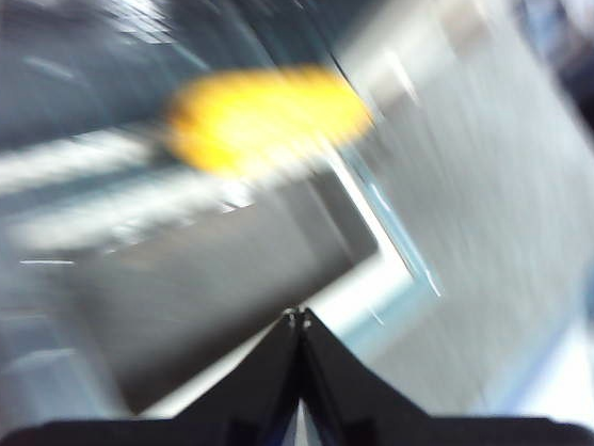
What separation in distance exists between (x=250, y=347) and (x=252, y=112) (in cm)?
14.9

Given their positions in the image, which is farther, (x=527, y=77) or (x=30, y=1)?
(x=527, y=77)

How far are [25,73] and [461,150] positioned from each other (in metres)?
0.466

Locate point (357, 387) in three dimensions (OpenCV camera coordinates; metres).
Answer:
(0.011, 0.030, 0.087)

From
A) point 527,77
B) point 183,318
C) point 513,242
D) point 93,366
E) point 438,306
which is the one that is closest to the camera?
point 93,366

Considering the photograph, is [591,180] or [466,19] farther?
[591,180]

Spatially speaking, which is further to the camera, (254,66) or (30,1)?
(254,66)

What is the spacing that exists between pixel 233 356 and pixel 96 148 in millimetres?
153

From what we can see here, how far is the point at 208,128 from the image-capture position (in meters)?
0.269

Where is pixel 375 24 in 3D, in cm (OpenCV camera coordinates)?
(5.3, -13.3, 32.6)

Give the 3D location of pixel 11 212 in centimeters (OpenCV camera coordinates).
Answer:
(-15.5, -0.5, 26.6)

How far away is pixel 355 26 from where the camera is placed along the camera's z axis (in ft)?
1.128

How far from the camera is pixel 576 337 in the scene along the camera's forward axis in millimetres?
552

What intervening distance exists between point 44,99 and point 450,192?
0.403m

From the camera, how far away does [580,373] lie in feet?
1.721

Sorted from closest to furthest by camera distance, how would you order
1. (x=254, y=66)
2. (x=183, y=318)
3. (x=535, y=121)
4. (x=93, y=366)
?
(x=93, y=366)
(x=183, y=318)
(x=254, y=66)
(x=535, y=121)

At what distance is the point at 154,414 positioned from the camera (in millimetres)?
264

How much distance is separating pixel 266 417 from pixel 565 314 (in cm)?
57.9

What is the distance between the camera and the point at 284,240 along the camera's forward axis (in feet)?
1.210

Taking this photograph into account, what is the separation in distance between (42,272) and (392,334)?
0.258 meters

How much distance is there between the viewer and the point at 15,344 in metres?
0.242

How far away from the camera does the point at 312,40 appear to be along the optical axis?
1.246 ft

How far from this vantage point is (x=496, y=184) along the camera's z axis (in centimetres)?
59.8
